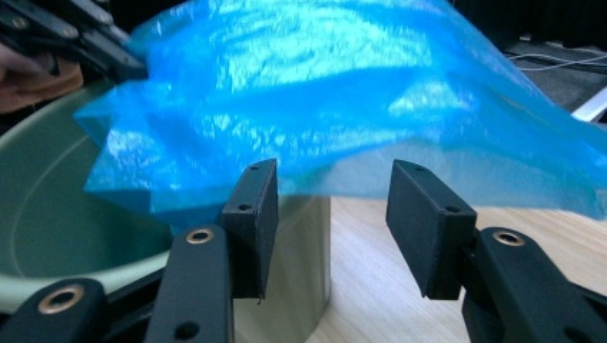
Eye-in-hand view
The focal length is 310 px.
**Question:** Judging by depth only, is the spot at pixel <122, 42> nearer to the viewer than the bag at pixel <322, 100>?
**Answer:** No

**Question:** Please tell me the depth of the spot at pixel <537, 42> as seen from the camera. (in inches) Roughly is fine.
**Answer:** ~72 in

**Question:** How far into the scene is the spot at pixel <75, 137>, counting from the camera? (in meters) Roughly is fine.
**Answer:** ~0.24 m

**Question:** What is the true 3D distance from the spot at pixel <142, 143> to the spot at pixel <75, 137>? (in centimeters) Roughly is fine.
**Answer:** ~12 cm

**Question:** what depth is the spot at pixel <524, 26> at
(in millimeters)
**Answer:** ~1821 mm

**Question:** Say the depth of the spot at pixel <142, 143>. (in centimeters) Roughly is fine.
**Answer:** ~16 cm

